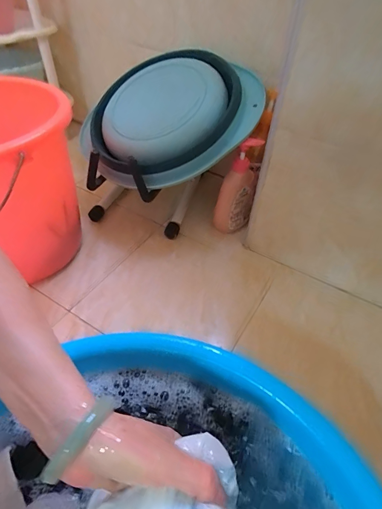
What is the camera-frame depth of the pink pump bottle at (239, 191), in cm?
71.6
